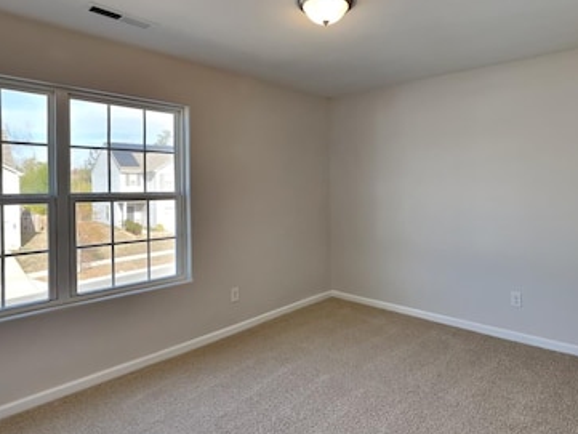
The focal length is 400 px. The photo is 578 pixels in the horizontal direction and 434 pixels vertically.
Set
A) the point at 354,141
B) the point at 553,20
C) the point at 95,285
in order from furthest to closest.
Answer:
1. the point at 354,141
2. the point at 95,285
3. the point at 553,20

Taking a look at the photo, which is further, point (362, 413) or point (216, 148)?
point (216, 148)

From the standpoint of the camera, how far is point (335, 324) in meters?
3.94

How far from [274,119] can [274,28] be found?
1488mm

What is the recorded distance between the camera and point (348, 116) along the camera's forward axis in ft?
14.8

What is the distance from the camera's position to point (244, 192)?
3.89 meters

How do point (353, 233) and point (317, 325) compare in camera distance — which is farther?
point (353, 233)

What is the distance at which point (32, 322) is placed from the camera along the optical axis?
2.70 meters

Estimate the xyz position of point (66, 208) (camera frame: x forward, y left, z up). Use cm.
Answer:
(283, 150, 6)

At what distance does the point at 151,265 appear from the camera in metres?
3.33

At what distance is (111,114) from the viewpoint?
3.05 metres

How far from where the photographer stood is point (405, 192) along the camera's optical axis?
13.3 feet

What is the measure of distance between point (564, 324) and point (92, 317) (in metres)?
3.63

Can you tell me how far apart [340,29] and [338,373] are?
2443 mm

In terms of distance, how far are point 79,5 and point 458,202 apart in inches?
130

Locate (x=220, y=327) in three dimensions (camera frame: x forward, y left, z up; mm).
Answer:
(3731, 610, -998)

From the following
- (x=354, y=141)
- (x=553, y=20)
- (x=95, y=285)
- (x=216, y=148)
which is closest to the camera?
(x=553, y=20)

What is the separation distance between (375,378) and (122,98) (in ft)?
9.11

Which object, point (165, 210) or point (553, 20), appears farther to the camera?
point (165, 210)

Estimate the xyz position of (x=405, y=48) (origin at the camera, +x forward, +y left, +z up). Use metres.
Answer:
(2.96, -0.91, 1.30)

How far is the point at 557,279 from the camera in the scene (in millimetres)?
3121

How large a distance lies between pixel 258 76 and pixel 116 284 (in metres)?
2.22

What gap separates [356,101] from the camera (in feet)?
14.5
